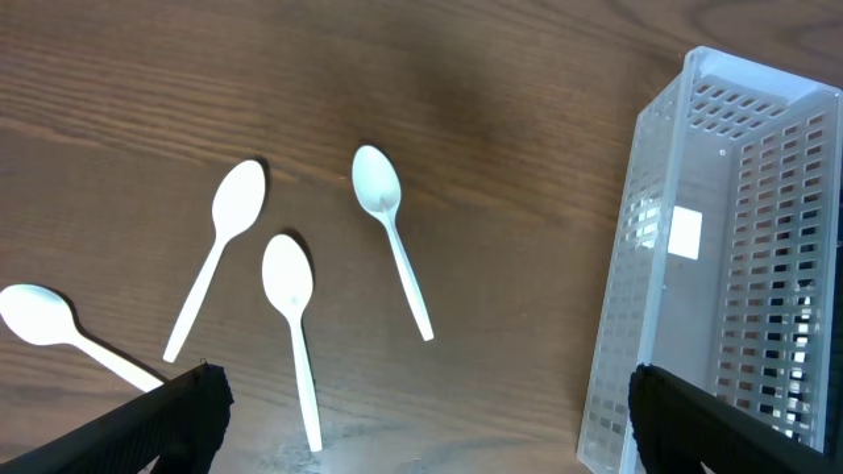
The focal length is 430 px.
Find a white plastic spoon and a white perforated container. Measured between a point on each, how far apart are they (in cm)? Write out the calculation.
White plastic spoon: pixel (373, 171), depth: about 36.2 cm
White perforated container: pixel (718, 302), depth: about 38.1 cm
Gap across the image: about 32.8 cm
Depth gap = 38.1 - 36.2 = 1.9 cm
Distance = sqrt(gap across the image^2 + depth gap^2) = sqrt(32.8^2 + 1.9^2) = 32.9 cm
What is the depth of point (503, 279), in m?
0.368
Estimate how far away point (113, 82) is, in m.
0.362
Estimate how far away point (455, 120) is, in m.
0.389
